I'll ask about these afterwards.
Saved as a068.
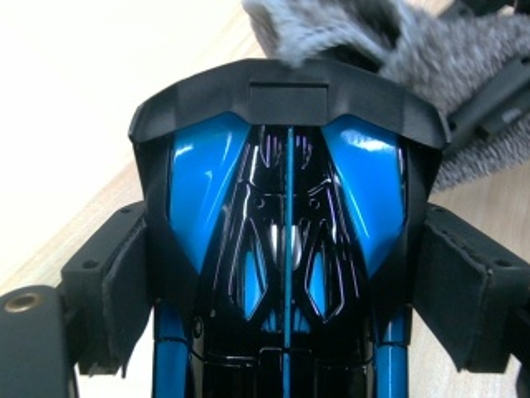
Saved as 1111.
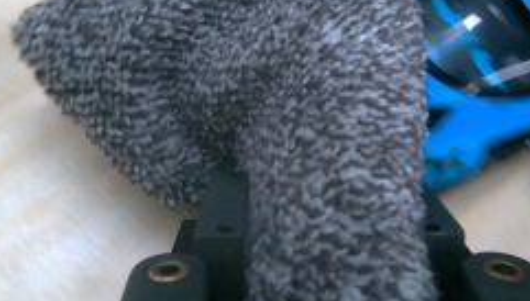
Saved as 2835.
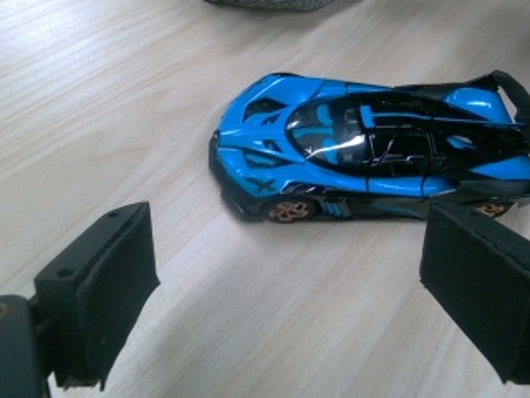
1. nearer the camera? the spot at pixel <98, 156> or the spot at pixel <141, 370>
The spot at pixel <141, 370> is in front.
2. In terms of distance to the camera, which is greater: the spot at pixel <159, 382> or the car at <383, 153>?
It's the car at <383, 153>.
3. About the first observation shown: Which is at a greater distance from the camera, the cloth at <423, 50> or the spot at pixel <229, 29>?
The spot at pixel <229, 29> is the farther one.
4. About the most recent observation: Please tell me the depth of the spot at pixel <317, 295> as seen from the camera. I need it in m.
It's roughly 0.147 m from the lens.
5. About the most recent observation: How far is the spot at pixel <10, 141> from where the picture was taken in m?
Roughly 0.159 m.
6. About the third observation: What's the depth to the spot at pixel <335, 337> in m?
About 0.141 m.
